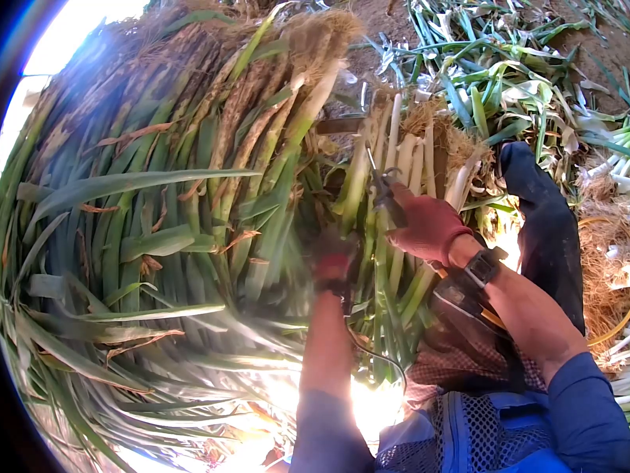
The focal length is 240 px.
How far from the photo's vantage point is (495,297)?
0.23 metres

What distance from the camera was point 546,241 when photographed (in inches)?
8.27

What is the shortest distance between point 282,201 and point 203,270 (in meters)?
0.17

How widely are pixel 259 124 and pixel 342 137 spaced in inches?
20.91

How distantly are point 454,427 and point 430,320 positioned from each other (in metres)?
0.24

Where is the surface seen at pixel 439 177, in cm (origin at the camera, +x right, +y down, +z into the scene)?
(24.4, -12.1, 42.3)

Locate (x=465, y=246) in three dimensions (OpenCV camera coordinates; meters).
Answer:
(0.185, 0.012, 0.257)

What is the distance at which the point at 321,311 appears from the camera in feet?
1.22

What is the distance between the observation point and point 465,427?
6.15 inches

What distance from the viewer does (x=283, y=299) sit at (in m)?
0.47

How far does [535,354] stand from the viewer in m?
0.17

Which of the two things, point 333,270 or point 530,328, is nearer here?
point 530,328

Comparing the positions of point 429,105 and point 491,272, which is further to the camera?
point 429,105

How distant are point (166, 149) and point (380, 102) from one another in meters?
0.44

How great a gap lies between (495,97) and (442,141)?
290mm

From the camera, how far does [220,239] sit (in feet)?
1.33

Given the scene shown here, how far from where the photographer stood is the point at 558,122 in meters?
0.38

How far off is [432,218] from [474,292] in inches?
4.43

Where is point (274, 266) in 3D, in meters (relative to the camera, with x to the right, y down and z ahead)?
(-0.077, 0.055, 0.444)

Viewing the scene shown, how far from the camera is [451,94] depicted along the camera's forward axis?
53.7 cm

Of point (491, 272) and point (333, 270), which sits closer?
point (491, 272)
